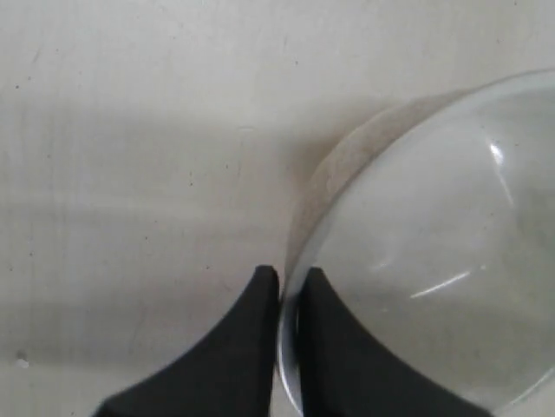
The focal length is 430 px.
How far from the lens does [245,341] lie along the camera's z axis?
0.253ft

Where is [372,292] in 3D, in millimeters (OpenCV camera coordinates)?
(39, 41, 174)

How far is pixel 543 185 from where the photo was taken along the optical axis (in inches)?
6.21

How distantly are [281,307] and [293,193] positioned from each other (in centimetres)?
7.5

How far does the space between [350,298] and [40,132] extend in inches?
5.04

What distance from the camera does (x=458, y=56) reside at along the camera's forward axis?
16.7cm

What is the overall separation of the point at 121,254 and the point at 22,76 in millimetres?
68

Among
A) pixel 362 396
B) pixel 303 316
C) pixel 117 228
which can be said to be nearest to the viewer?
pixel 362 396

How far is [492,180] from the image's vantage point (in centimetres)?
16.7

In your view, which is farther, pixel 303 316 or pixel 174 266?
pixel 174 266

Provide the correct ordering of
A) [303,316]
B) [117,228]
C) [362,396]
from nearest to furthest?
[362,396]
[303,316]
[117,228]

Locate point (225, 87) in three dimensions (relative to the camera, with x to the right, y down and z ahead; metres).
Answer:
(-0.018, -0.037, 0.153)

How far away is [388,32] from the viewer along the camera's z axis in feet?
0.524

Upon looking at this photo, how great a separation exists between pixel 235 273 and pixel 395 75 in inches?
3.91

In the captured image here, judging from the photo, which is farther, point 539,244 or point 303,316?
point 539,244

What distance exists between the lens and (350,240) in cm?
16.7

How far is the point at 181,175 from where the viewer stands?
0.157 m

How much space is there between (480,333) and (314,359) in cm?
12.5

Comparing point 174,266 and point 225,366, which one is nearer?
point 225,366

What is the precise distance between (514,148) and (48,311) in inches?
7.11

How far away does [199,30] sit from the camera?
147 millimetres

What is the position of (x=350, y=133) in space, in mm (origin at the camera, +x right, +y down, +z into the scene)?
(29, -22, 166)

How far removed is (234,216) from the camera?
0.165 m
